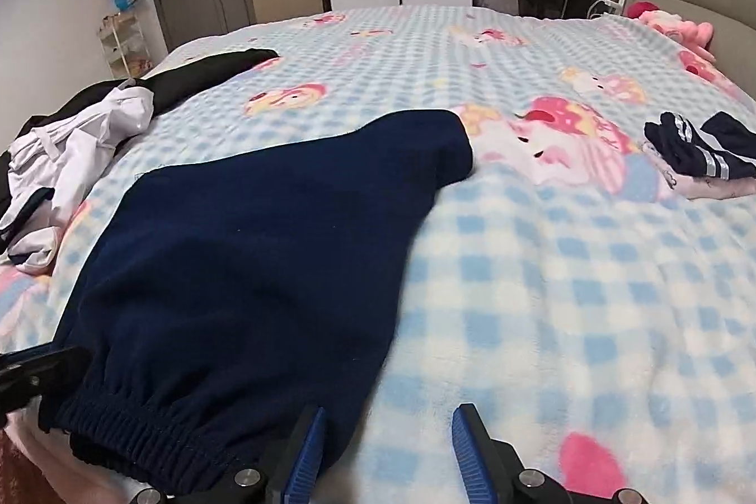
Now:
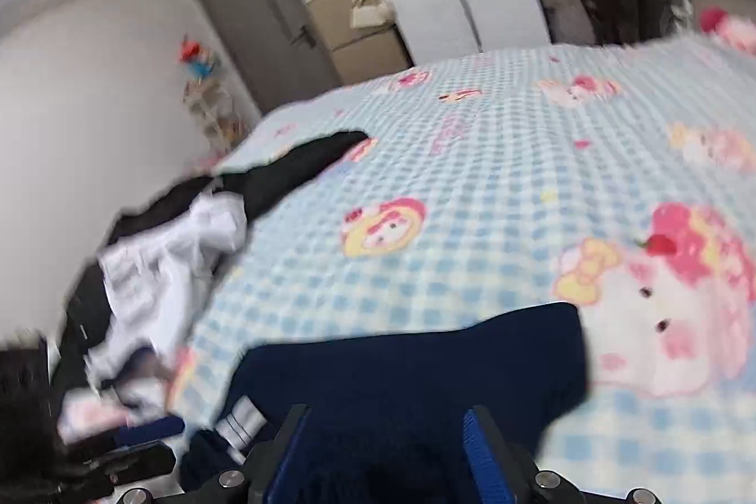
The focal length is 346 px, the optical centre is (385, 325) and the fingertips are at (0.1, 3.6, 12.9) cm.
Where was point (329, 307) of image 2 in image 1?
[228, 142]
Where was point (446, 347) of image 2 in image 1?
[338, 145]
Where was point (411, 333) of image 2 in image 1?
[305, 141]
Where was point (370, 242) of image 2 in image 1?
[273, 106]
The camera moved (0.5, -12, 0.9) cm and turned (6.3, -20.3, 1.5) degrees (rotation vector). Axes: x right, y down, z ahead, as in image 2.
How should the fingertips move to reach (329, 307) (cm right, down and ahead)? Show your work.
Match in image 1: (228, 142)
Lens distortion: too large to triangulate
Depth by eye ≈ 31.0 cm
Right of the camera = (x - centre x) × depth / focal length = (329 - 385) × 31.0 / 346 = -5.0 cm
Down from the camera = (y - centre y) × depth / focal length = (307 - 325) × 31.0 / 346 = -1.6 cm
Offset = (right, down, depth) - fingertips = (-5.0, -1.6, 31.0) - (0.1, 3.6, 12.9) = (-5.1, -5.2, 18.1) cm
Would the fingertips close on that exact spot? no
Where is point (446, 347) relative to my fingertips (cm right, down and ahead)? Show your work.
Match in image 1: (338, 145)
Lens distortion: too large to triangulate
Depth by eye ≈ 22.2 cm
Right of the camera = (x - centre x) × depth / focal length = (446 - 385) × 22.2 / 346 = 3.9 cm
Down from the camera = (y - centre y) × depth / focal length = (347 - 325) × 22.2 / 346 = 1.4 cm
Offset = (right, down, depth) - fingertips = (3.9, 1.4, 22.2) - (0.1, 3.6, 12.9) = (3.8, -2.2, 9.3) cm
Would the fingertips close on that exact spot? no
